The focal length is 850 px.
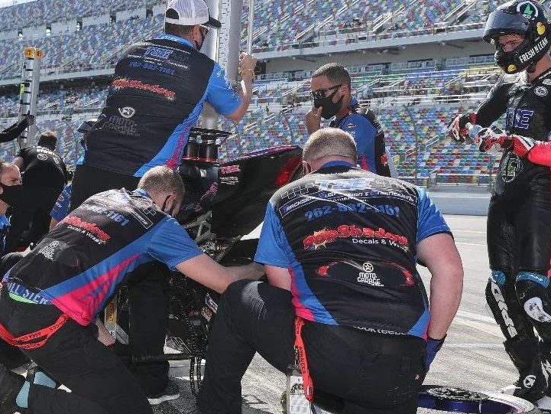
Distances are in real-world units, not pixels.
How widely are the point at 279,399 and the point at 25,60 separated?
8.54 m

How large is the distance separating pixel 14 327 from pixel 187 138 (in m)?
1.32

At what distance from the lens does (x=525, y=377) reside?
416 cm

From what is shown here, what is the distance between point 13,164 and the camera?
5383 mm

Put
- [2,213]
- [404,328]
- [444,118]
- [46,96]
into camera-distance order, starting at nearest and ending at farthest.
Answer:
[404,328] → [2,213] → [444,118] → [46,96]

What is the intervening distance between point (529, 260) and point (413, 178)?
69.7 ft

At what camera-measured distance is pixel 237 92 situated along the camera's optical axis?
4.23m

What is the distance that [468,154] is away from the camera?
26554mm

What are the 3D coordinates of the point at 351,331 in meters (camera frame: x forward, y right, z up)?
(2.87, 0.25, -0.42)

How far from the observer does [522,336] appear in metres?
4.23

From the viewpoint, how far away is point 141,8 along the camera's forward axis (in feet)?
183

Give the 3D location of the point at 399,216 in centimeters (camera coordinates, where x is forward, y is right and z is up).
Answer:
(303, 43, -4)

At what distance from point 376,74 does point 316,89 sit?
33.6 meters

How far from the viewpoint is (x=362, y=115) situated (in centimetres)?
471

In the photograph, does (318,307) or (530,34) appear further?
(530,34)

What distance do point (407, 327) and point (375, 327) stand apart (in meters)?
0.12

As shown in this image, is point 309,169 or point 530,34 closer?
point 309,169

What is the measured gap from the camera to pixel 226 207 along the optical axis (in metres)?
3.85

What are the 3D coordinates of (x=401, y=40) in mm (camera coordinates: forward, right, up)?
(37156, 5409, 7168)

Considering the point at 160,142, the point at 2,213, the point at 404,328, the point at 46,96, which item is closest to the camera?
the point at 404,328

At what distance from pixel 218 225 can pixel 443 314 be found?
1.23m

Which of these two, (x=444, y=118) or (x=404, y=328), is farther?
(x=444, y=118)

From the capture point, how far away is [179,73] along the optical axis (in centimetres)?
404
